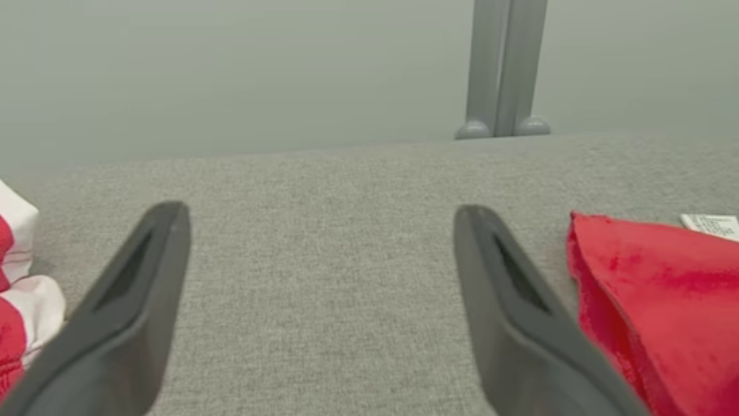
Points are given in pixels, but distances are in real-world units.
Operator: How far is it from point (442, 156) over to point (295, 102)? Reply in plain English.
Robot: The segment joining point (442, 156) and point (295, 102) has a length of 13.5 in.
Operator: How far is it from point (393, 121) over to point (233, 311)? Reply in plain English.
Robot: The segment joining point (393, 121) and point (233, 311) has a length of 19.6 in.
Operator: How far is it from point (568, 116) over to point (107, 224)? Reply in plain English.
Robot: The segment joining point (568, 116) and point (107, 224) has a length of 22.6 in.
